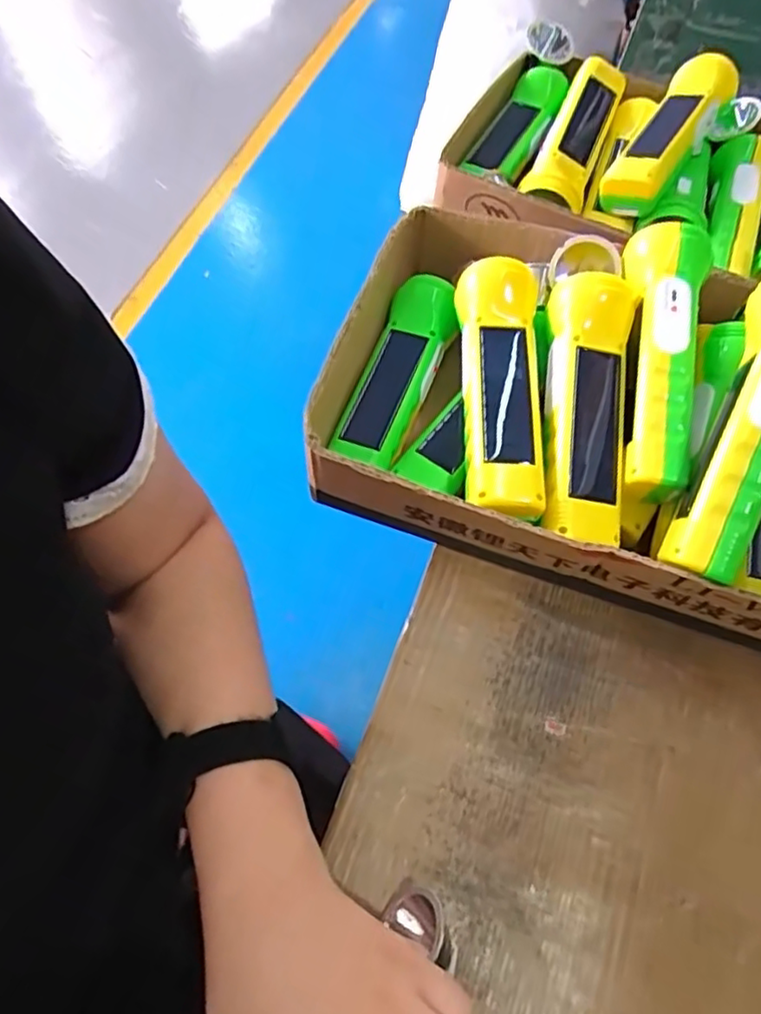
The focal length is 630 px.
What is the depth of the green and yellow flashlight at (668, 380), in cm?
38.0
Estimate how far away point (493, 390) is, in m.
0.356
